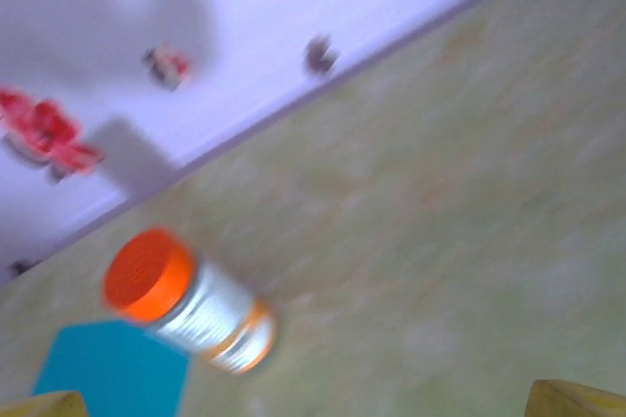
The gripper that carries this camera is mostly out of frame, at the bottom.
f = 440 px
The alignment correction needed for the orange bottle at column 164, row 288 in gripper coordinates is 70 mm to the left and 48 mm down.
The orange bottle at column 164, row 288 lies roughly 152 mm from the fingertips.
